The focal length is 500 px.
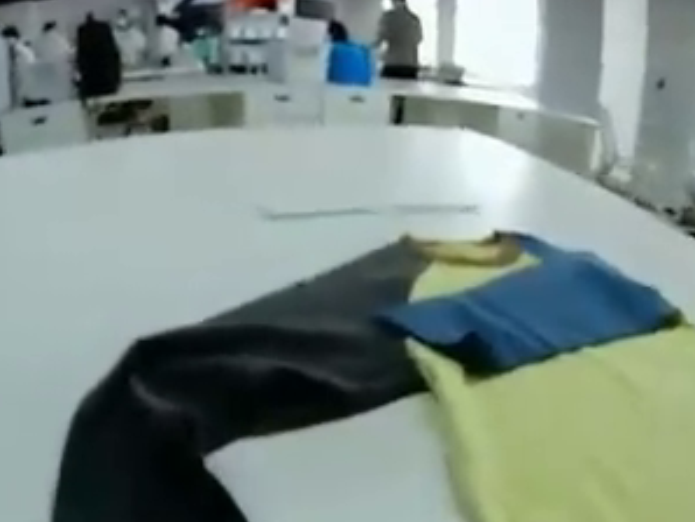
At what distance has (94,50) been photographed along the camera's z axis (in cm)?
194.6

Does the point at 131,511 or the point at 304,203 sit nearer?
the point at 131,511

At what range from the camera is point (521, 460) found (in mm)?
242

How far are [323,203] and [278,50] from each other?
2185mm

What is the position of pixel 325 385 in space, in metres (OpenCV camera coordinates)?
(-0.011, 0.067, 0.264)

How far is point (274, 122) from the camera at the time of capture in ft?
7.862

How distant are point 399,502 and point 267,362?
0.348 feet

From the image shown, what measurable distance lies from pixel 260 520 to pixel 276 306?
169 mm

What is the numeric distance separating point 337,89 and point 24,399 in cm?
243.8

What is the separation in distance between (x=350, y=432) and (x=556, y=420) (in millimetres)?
131

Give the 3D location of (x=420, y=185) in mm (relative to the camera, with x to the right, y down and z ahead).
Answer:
(107, -109, 703)

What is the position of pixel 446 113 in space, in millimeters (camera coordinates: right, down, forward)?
(694, -995, 3194)

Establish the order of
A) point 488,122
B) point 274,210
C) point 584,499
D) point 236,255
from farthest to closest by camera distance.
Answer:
1. point 488,122
2. point 274,210
3. point 236,255
4. point 584,499

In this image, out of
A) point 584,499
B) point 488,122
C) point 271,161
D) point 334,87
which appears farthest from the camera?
point 488,122

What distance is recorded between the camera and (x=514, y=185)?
0.783 metres

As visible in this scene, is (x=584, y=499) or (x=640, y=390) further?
(x=640, y=390)

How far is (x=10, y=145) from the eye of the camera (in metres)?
1.850

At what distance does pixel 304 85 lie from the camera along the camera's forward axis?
241.6 centimetres

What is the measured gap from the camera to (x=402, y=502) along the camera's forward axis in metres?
0.216

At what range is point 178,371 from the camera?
0.255 metres

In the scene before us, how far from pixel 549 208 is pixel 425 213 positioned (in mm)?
227

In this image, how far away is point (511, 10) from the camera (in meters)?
4.867

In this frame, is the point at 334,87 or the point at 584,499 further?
the point at 334,87
